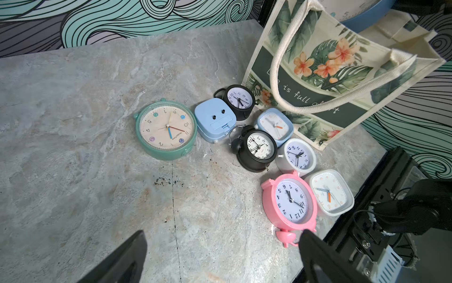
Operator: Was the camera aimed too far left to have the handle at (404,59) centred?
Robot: yes
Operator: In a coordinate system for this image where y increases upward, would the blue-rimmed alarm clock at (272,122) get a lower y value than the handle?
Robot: yes
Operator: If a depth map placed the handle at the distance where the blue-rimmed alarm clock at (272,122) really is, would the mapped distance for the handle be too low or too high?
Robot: too high
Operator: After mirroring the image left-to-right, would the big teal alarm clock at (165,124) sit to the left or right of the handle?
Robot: right
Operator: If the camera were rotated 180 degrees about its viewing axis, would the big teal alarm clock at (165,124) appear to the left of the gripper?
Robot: no
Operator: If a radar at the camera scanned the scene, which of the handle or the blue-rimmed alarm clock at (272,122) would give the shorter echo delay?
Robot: the handle
